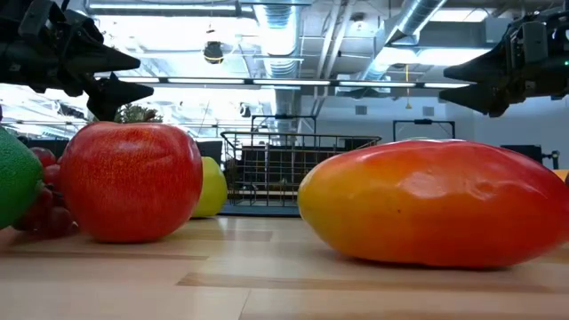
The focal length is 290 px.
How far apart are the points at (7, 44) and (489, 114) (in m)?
0.681
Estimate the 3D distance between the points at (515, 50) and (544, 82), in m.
0.071
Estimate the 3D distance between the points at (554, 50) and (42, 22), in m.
0.600
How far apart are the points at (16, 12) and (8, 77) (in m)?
0.085
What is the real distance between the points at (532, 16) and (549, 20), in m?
0.018
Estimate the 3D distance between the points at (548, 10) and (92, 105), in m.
0.626
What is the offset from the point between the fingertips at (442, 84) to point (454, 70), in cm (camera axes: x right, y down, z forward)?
-0.8, -0.7, -4.6
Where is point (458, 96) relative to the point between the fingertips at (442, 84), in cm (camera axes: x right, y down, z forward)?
3.9, 1.2, 2.6
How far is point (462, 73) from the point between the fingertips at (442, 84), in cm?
5.2
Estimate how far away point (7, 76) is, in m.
0.366
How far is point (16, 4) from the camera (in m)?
0.370
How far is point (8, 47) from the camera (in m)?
0.358
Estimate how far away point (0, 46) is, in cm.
35.6
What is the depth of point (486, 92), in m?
0.453
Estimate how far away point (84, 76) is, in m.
0.394
